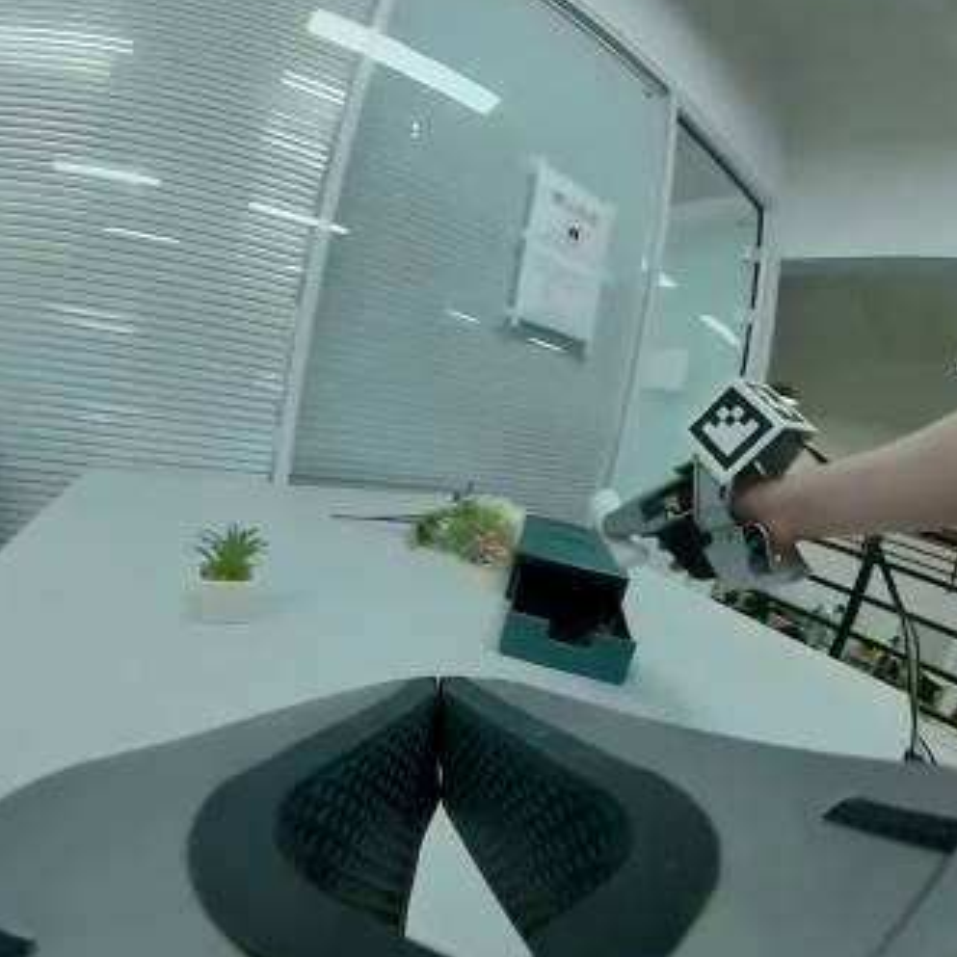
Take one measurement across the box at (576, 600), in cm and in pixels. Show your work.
Actual size ~ 15.0 cm
Edges: (510, 586), (620, 610)
Size in the image = sqrt((620 - 510)**2 + (610 - 586)**2) = 113 px
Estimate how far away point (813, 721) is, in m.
0.347
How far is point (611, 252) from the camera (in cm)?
130.6
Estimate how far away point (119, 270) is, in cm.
71.3
